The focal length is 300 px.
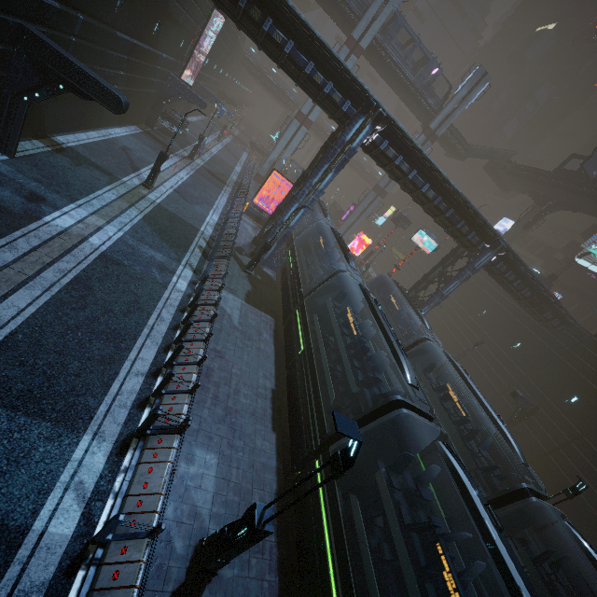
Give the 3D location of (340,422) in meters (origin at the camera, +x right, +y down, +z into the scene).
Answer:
(0.64, 1.90, 4.59)

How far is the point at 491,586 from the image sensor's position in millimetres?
9758

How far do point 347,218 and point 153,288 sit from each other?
119 ft

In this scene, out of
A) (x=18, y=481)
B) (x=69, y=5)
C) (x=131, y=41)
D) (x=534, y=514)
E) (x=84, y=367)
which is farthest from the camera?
(x=131, y=41)

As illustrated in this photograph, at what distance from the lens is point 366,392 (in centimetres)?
1126

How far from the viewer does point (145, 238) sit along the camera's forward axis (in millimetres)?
14719

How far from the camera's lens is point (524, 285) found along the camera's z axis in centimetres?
2456

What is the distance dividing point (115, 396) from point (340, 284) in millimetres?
10911

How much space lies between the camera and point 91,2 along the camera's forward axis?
42.9 ft

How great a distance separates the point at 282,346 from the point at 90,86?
1435 centimetres

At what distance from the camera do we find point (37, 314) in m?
8.63

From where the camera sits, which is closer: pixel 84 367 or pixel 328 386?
pixel 84 367

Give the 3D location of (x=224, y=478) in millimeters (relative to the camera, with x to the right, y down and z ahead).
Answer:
(-2172, 5286, 8742)

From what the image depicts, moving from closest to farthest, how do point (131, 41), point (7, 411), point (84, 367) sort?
point (7, 411), point (84, 367), point (131, 41)

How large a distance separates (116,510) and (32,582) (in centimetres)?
150

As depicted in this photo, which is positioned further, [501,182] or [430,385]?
[501,182]

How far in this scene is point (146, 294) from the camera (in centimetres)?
1206

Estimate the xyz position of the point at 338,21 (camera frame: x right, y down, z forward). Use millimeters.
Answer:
(4744, -33096, 35719)

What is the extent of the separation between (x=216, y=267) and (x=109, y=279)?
18.6ft

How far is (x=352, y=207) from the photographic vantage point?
47094mm

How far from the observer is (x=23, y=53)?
1063 centimetres

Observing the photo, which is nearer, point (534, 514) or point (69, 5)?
point (534, 514)

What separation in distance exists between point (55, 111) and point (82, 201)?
18.8ft
